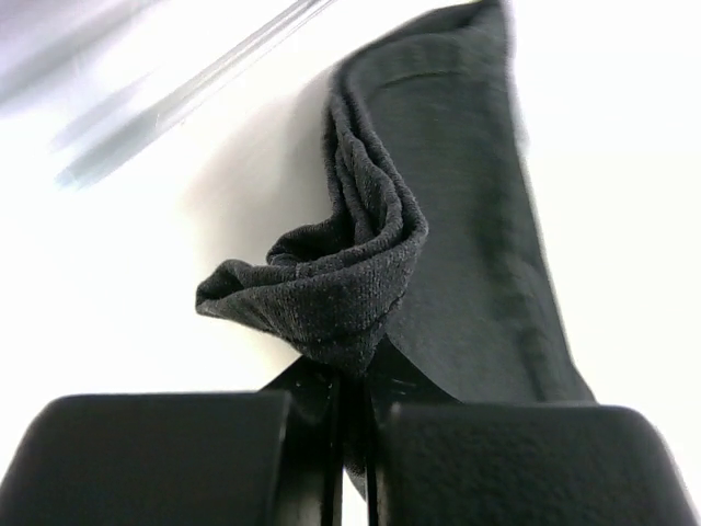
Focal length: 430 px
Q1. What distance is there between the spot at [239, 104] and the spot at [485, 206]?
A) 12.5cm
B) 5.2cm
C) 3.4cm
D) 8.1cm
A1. A)

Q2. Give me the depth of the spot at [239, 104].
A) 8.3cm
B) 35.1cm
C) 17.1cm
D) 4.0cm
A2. C)

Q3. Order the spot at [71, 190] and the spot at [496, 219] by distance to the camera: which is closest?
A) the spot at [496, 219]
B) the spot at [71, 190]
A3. B)

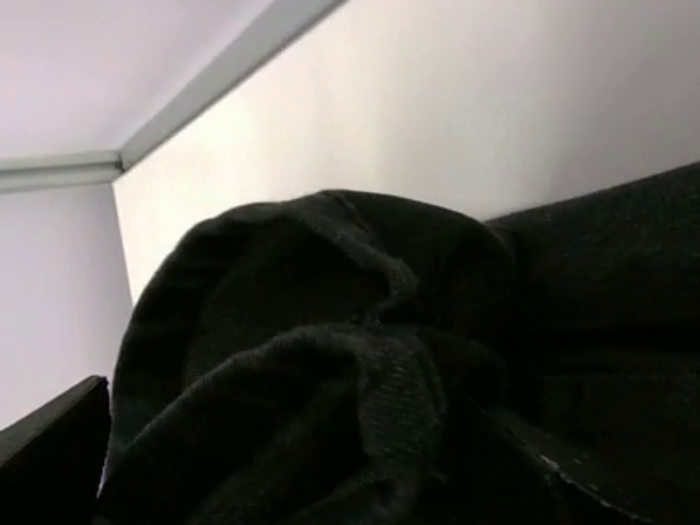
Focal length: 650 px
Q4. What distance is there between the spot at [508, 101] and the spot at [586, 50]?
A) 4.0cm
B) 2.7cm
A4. B)

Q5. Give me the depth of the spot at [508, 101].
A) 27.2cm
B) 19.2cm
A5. B)

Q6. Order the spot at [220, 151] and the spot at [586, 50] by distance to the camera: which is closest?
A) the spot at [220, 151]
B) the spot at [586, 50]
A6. B)

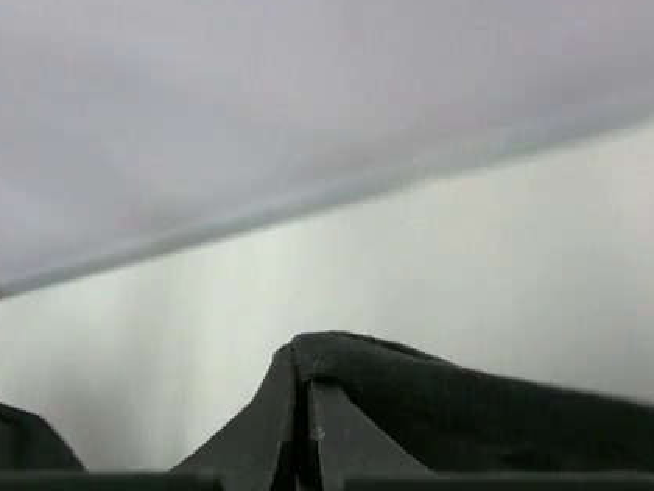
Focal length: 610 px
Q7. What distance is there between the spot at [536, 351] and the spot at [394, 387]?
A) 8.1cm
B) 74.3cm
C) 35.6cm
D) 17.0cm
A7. C)

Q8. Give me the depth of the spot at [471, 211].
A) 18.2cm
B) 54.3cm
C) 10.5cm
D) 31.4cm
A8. B)

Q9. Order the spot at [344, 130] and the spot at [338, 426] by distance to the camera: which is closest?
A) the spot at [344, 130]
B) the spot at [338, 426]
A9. B)

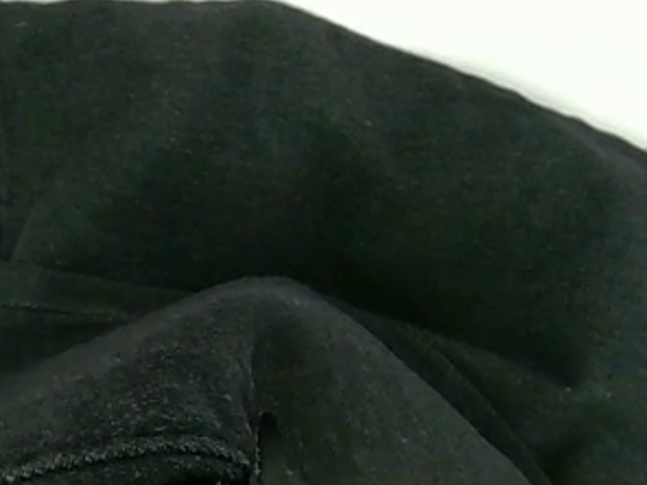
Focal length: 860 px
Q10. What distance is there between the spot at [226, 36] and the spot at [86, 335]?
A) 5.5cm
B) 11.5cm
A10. B)

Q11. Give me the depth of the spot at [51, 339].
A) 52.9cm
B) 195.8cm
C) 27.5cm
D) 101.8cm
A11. C)

